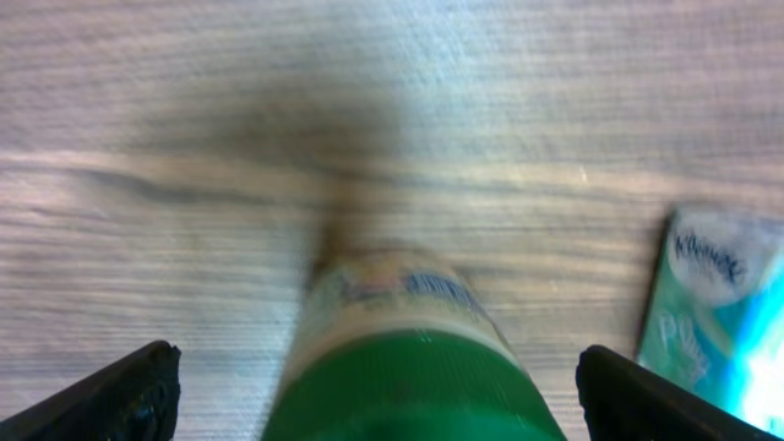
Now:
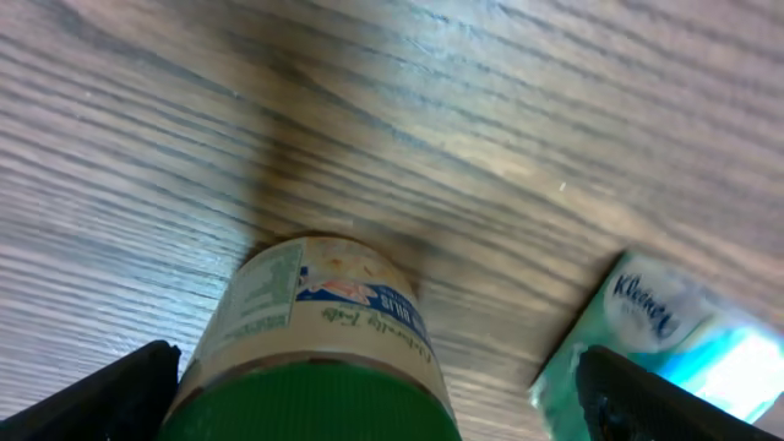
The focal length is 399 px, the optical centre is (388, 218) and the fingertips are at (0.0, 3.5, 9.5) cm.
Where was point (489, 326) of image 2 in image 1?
[567, 326]
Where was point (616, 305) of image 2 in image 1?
[683, 267]
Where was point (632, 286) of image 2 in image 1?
[691, 244]
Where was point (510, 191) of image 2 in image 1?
[535, 197]
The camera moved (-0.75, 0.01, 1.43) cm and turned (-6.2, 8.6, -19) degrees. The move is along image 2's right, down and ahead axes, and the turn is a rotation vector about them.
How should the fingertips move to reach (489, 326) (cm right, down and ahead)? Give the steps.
Match in image 1: (567, 326)
Lens distortion: small
With the camera's turn undone = (567, 326) rotated by (6.2, -8.6, 19) degrees = (462, 316)
Shift in x = 462 − 489 = -27 px
Pixels from centre = 462 − 388 = 74 px
Depth = (focal length × move right − pixels from centre × move ahead) / shift = (399 × (-0.75) − 74 × 1.43) / (-27) = (-299.25 − 105.82) / (-27) = -405.07 / (-27) = 15.0 cm
Right of the camera = (x − centre x) × depth / focal length = (489 − 388) × 15.0 / 399 = 3.8 cm
Down from the camera = (y − centre y) × depth / focal length = (326 − 218) × 15.0 / 399 = 4.1 cm
Offset = (right, down, depth) − fingertips = (3.8, 4.1, 15.0) − (0.0, 3.5, 9.5) = (3.8, 0.6, 5.5) cm
Between the fingers? no
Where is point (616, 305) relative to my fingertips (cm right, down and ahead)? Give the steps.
Match in image 1: (683, 267)
Lens distortion: small
With the camera's turn undone = (683, 267) rotated by (6.2, -8.6, 19) degrees = (575, 296)
Shift in x = 575 − 616 = -41 px
Pixels from centre = 575 − 388 = 187 px
Depth = (focal length × move right − pixels from centre × move ahead) / shift = (399 × (-0.75) − 187 × 1.43) / (-41) = (-299.25 − 267.41) / (-41) = -566.66 / (-41) = 13.8 cm
Right of the camera = (x − centre x) × depth / focal length = (616 − 388) × 13.8 / 399 = 7.9 cm
Down from the camera = (y − centre y) × depth / focal length = (305 − 218) × 13.8 / 399 = 3.0 cm
Offset = (right, down, depth) − fingertips = (7.9, 3.0, 13.8) − (0.0, 3.5, 9.5) = (7.9, -0.5, 4.3) cm
Between the fingers? no
